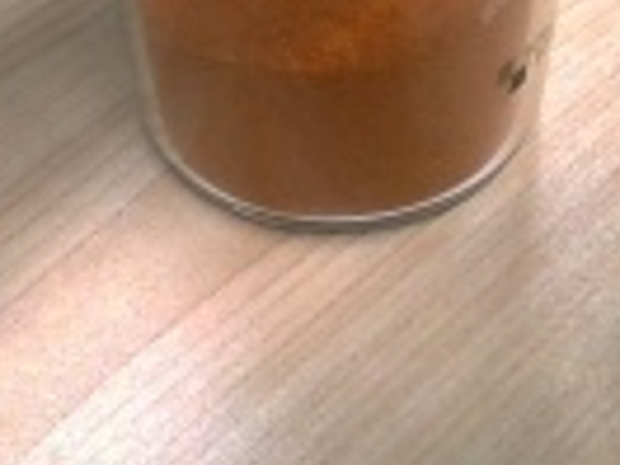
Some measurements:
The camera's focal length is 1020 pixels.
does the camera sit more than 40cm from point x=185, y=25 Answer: No.
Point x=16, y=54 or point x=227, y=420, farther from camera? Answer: Point x=16, y=54.
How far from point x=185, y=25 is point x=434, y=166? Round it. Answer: 5cm.
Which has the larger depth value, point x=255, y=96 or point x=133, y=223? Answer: Point x=133, y=223.
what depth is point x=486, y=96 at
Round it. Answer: 18cm.
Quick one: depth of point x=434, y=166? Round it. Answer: 19cm.
